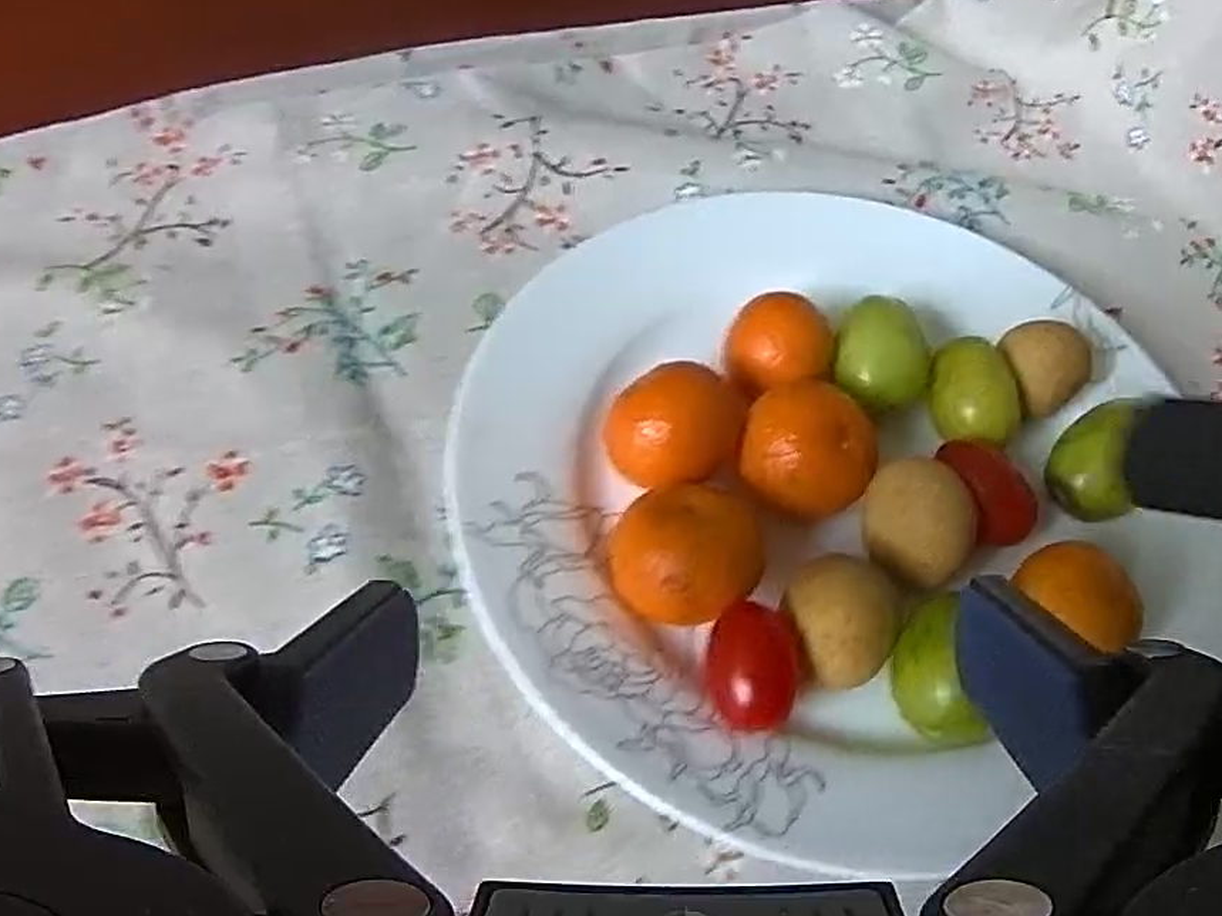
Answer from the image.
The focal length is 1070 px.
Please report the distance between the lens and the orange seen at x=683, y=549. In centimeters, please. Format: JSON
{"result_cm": 22.2}
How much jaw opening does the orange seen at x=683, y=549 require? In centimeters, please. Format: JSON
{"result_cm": 3.4}
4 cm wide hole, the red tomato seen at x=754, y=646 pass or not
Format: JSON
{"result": true}
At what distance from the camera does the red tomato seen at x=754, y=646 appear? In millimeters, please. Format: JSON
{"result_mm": 211}
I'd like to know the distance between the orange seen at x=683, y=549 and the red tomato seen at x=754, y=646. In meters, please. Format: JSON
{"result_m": 0.026}
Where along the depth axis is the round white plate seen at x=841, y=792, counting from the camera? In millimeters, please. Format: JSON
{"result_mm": 205}
